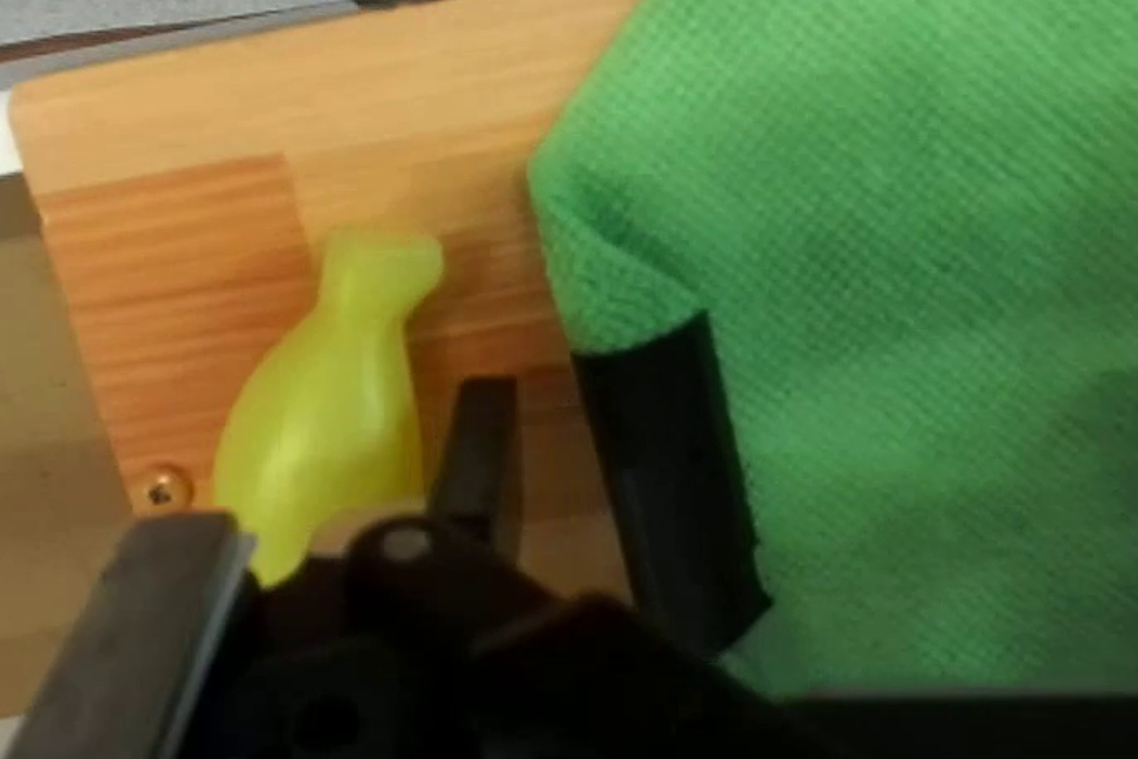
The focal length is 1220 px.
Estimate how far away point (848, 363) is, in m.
0.173
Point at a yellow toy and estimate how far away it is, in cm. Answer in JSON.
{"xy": [337, 398], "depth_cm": 15.9}
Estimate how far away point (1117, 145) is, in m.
0.162
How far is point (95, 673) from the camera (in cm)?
9.5
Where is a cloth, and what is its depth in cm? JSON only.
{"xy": [998, 146], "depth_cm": 16.3}
